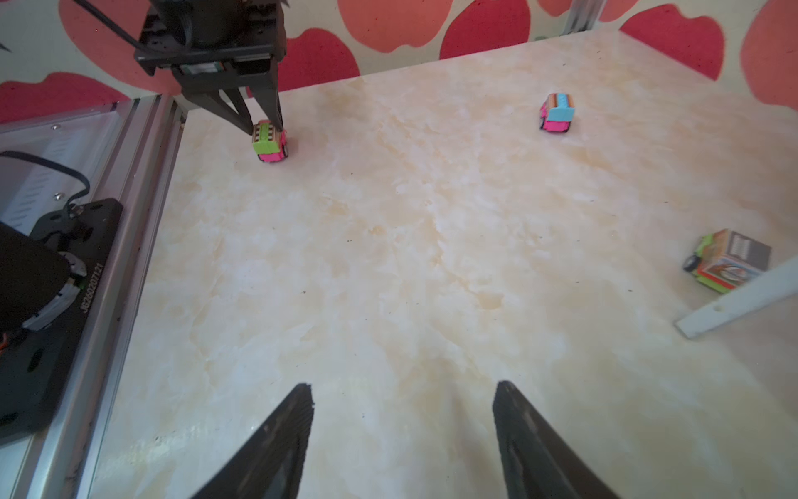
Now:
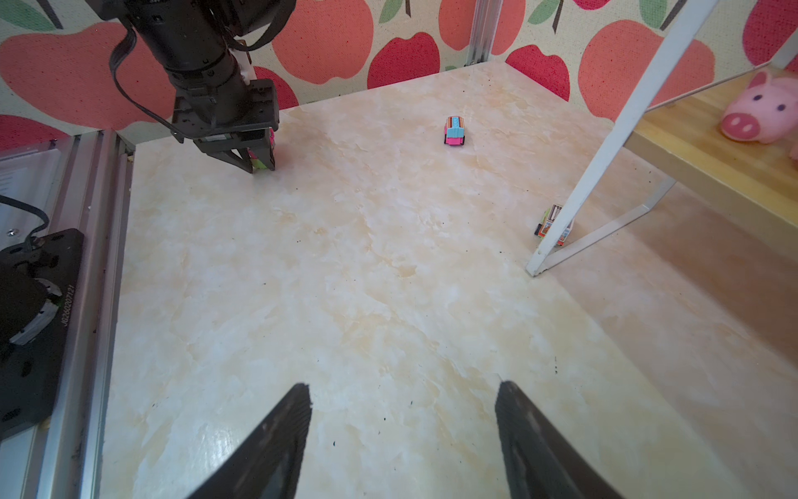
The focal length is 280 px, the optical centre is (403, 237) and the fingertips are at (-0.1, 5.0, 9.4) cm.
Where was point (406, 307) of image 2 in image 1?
[489, 357]
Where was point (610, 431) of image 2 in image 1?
out of view
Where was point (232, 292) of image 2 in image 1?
[265, 297]
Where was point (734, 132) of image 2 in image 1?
out of view
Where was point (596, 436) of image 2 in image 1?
out of view
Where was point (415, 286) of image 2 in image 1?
[502, 326]
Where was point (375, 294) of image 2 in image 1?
[445, 329]
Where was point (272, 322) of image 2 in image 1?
[308, 347]
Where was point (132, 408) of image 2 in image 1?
[134, 437]
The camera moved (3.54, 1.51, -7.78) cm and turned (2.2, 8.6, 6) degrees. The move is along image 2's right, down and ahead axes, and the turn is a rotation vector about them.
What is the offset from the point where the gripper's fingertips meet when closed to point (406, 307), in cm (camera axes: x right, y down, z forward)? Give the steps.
In image 1: (489, 357)
Lens distortion: small
With the camera's turn undone = (489, 357) rotated by (-2.2, -8.6, -6) degrees = (458, 358)
Parallax in x = 458 - 406 = 52 px
Pixels from centre = 458 - 403 = 55 px
Depth = (focal length × move right - pixels from centre × move ahead) / parallax = (280 × 3.54 - 55 × (-7.78)) / 52 = (991.2 - (-427.9)) / 52 = 1419.1 / 52 = 27.3 cm
Right of the camera ≈ 0.3 cm
Down from the camera ≈ 6.4 cm
Offset = (right, down, depth) - fingertips = (0.3, 6.4, 27.3) - (-0.1, 5.0, 9.4) = (0.4, 1.4, 17.9) cm
Between the fingers? no
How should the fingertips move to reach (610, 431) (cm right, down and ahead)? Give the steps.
In image 1: out of view, so can't triangulate
Estimated depth ≈ 22.0 cm
Right of the camera ≈ 16.3 cm
Down from the camera ≈ 14.4 cm
Offset = (right, down, depth) - fingertips = (16.3, 14.4, 22.0) - (-0.1, 5.0, 9.4) = (16.4, 9.4, 12.6) cm
Between the fingers? no
